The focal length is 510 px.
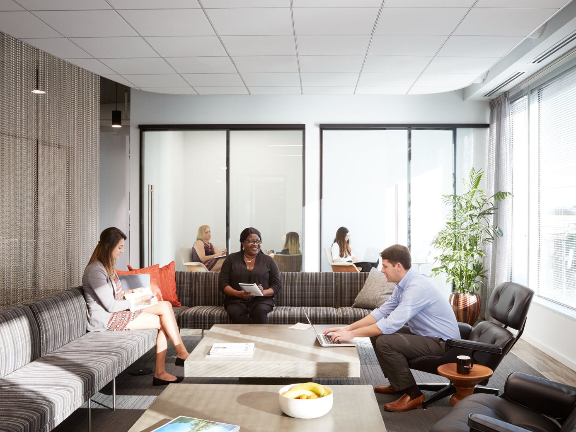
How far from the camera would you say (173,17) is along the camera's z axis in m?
3.60

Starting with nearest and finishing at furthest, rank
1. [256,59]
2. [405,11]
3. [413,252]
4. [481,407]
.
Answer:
[481,407], [405,11], [256,59], [413,252]

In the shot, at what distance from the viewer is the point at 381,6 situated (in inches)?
133

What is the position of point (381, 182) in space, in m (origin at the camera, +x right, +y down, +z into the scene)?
(1.26, -0.45, 6.78)

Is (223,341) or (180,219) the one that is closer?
(223,341)

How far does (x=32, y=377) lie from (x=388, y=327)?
2191 millimetres

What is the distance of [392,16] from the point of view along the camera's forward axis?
139 inches

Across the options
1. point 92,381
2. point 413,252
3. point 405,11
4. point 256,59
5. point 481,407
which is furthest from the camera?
point 413,252

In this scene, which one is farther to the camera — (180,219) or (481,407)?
(180,219)

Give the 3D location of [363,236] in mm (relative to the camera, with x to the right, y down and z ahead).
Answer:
(1009, 278, 6741)

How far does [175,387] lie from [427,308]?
1.85 metres

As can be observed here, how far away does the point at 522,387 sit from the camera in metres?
2.41

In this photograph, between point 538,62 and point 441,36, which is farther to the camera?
point 538,62

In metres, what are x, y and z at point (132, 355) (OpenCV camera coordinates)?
(-1.09, 0.98, 3.56)

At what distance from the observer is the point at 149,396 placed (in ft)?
12.1

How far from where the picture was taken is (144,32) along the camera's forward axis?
387cm

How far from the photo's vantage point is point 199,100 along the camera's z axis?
6.92 m

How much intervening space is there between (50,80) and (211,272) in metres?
2.35

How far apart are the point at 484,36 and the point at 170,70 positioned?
2864mm

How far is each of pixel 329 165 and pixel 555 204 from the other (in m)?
2.86

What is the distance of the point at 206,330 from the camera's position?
5505mm

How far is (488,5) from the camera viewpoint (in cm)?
334

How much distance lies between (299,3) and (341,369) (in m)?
2.34
